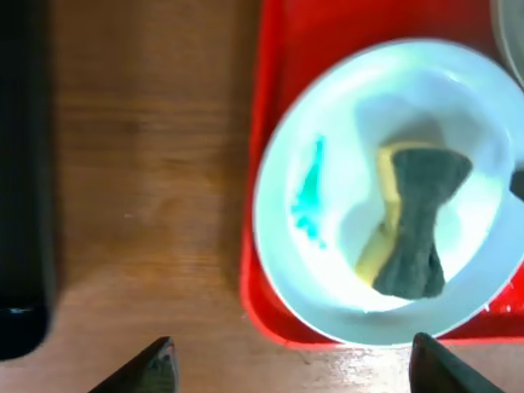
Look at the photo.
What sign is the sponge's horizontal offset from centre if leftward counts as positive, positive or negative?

negative

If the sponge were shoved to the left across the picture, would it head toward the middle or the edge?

the middle

